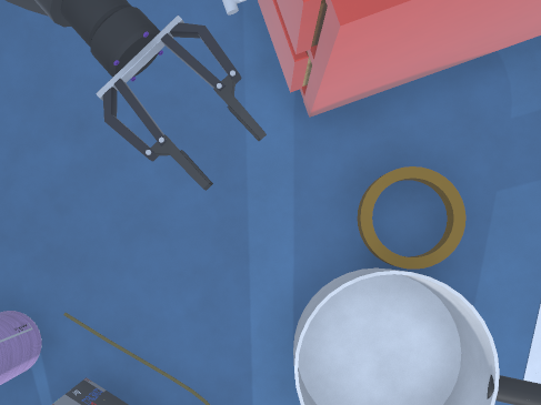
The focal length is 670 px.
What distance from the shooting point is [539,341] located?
1.340 m

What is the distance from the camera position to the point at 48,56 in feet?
2.234

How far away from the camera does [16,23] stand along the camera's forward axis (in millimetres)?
682

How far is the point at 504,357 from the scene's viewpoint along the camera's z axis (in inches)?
26.27

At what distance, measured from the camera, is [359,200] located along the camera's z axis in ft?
2.212

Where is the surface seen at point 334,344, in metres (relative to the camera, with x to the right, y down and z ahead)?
(0.063, 0.141, 0.663)

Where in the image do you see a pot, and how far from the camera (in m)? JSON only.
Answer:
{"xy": [420, 374], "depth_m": 0.662}

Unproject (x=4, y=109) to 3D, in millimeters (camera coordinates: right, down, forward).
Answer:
(-278, -98, 678)

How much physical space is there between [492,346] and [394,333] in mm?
111

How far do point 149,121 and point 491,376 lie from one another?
360mm

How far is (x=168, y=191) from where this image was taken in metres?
0.674

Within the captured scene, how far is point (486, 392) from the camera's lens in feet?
1.927

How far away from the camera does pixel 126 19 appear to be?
1.796 ft

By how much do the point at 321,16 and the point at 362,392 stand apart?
0.379m
